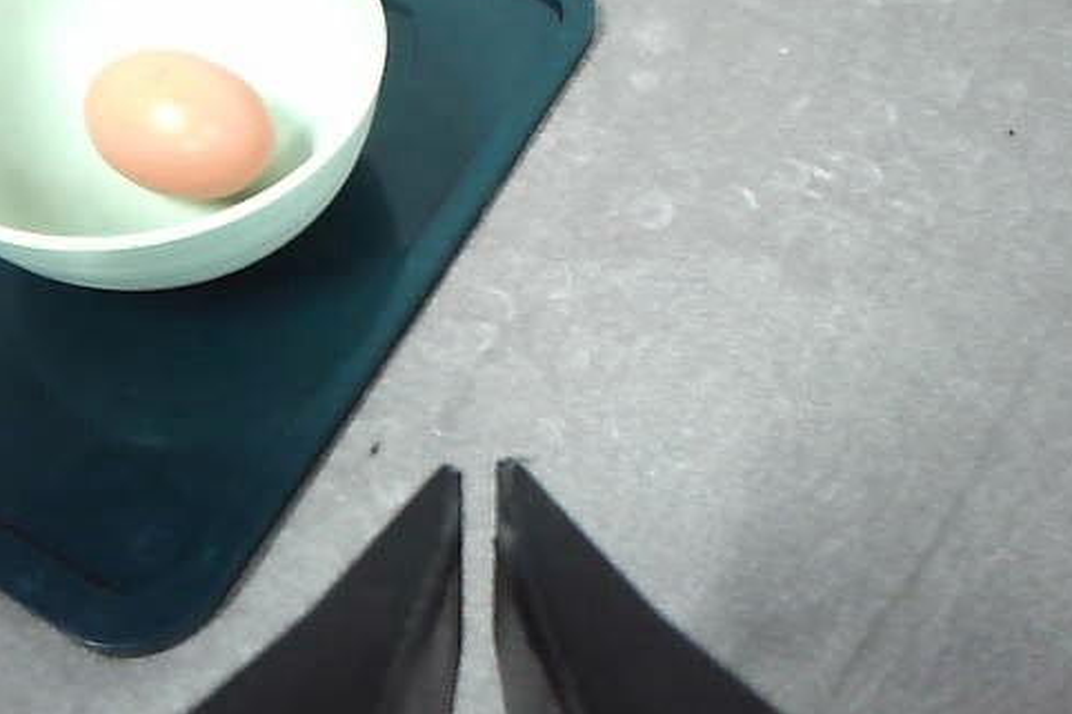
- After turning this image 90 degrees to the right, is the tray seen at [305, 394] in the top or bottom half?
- top
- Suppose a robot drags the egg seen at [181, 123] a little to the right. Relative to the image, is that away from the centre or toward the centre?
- toward the centre
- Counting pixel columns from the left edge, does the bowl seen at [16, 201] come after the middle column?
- no
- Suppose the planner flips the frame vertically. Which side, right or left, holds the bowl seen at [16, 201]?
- left
